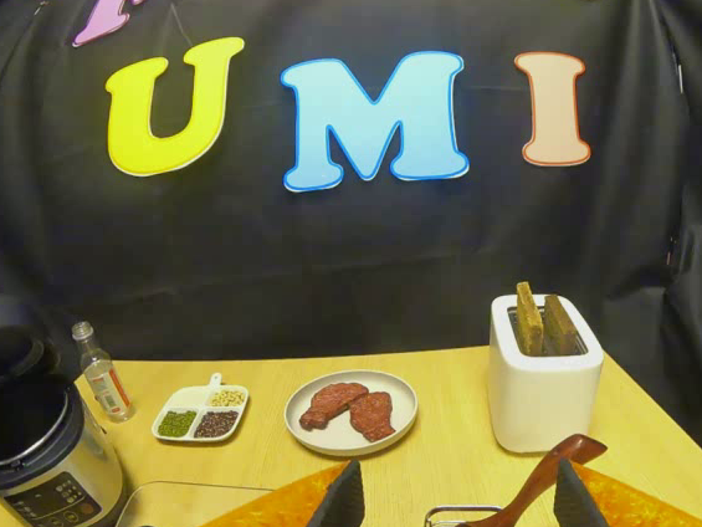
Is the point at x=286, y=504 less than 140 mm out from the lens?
yes
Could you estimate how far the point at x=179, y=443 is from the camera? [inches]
around 21.1 in
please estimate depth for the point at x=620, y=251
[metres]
around 0.805 m
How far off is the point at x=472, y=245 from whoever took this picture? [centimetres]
around 80.0 cm
